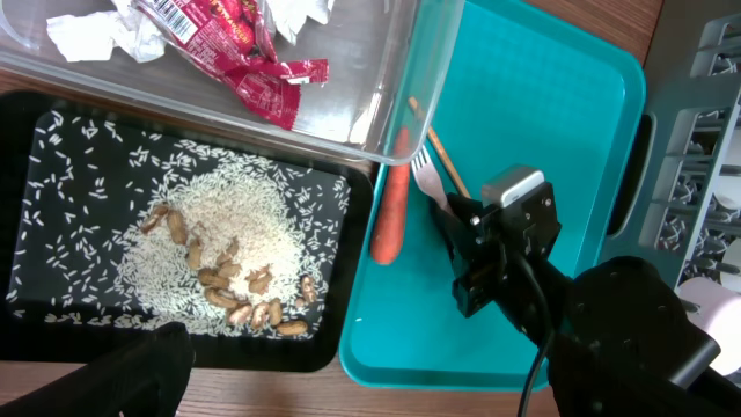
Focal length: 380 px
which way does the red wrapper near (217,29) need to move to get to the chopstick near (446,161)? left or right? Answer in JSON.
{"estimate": "right"}
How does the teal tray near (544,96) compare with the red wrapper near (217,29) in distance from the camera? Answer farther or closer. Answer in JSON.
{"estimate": "farther"}
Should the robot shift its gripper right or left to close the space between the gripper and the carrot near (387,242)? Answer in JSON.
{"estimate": "right"}
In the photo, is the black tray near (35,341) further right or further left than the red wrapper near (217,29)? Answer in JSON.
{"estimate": "left"}
